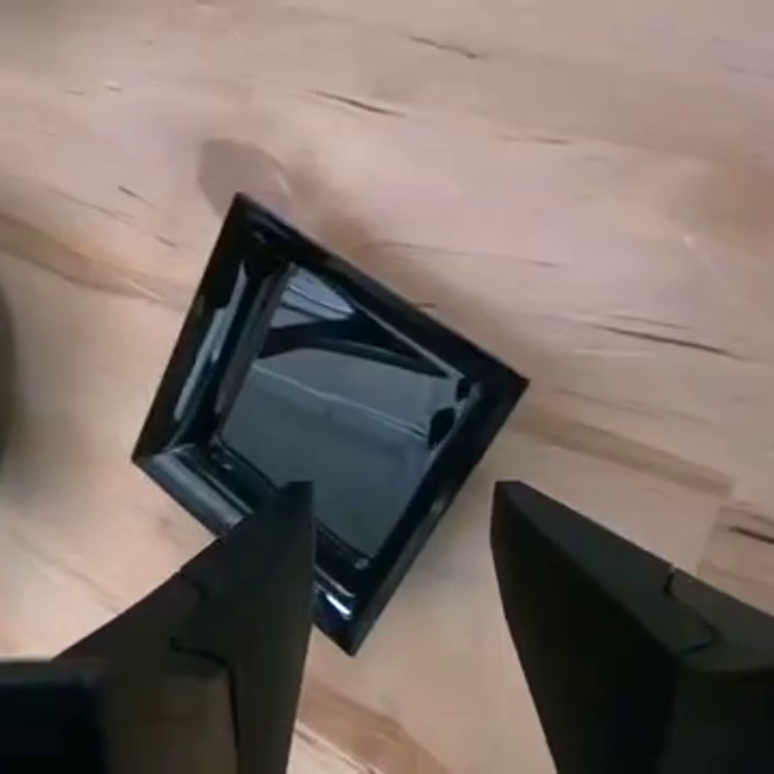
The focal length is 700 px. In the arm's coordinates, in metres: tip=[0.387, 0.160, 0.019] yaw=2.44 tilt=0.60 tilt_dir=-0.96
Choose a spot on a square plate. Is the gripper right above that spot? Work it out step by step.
Square plate: at (332, 439)
Where the gripper would land: (453, 477)
Offset right in the picture ≈ -0.027 m
Offset up in the picture ≈ 0.002 m
Picture right, in the arm's axes = (cos(yaw), sin(yaw)) = (cos(2.44), sin(2.44)) = (-0.764, 0.645)
Picture up, in the arm's axes = (-sin(yaw), cos(yaw)) = (-0.645, -0.764)
Move = offset right · picture right + offset up · picture up = -0.027 · (-0.764, 0.645) + 0.002 · (-0.645, -0.764) = (0.019, -0.019) m
Target = tip + move = (0.387, 0.160) + (0.019, -0.019) = (0.406, 0.141) m
Distance to move = √(0.019² + (-0.019)²) = 0.027 m
Lined up (within 0.02 m)? 0.027 ≥ 0.02, so no
